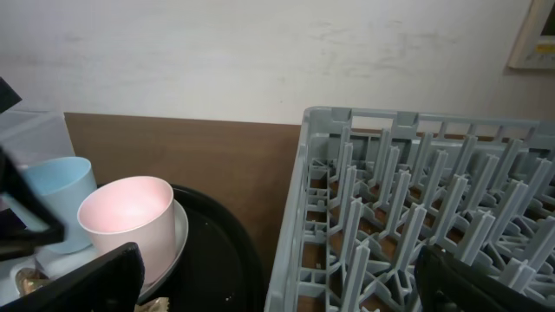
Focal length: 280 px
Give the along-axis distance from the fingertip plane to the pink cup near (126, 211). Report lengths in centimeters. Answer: 15.5
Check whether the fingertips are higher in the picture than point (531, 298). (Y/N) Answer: Y
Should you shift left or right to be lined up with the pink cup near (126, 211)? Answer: left
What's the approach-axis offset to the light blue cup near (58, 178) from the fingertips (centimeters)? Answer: 19.3
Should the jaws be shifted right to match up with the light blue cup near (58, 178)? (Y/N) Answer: N
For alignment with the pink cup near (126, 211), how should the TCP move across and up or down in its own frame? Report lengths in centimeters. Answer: 14.7 left and 9.3 down
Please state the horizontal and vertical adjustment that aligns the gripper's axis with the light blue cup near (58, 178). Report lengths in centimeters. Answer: 23.8 left and 7.8 down
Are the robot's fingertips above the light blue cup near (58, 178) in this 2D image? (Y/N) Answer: N
